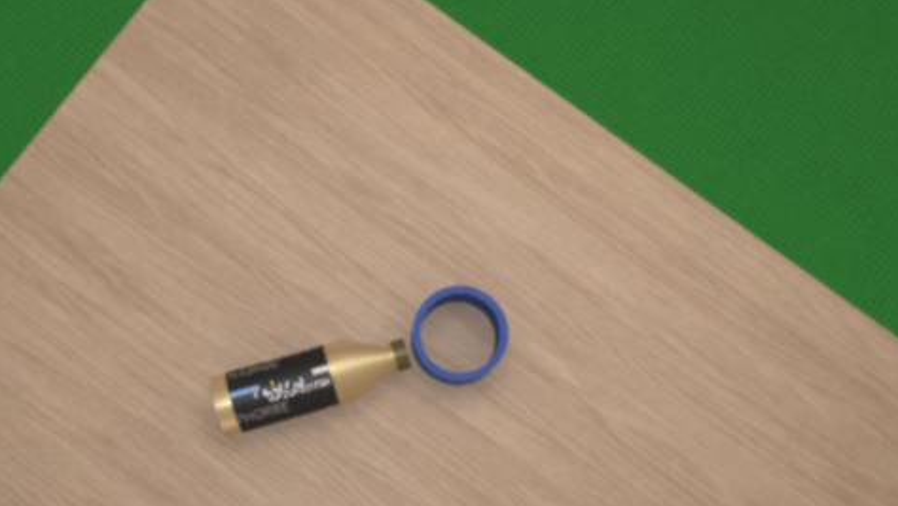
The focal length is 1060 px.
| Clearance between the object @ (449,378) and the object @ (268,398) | 0.7 cm |
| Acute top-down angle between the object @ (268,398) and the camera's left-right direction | 17° |
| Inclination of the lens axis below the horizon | 77° |
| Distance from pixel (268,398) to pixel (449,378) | 17.2 cm |
